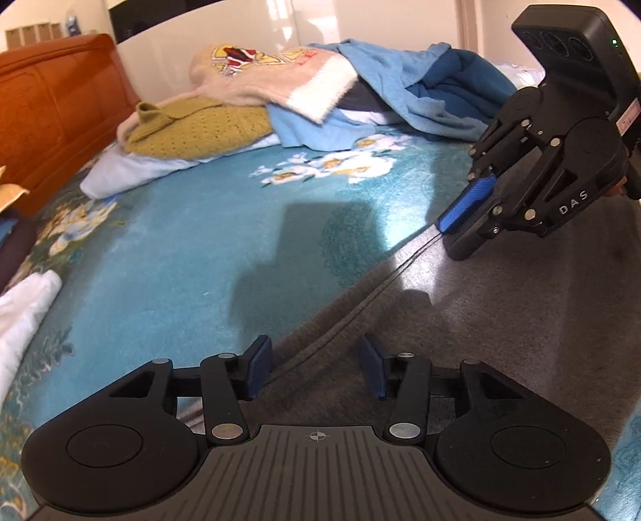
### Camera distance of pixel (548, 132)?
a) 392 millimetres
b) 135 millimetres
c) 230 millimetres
b)

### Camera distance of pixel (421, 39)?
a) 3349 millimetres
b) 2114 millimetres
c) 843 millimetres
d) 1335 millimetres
d)

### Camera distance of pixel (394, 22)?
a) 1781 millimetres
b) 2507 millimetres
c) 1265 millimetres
c)

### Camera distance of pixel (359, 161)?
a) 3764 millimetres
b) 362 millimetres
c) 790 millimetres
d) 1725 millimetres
b)

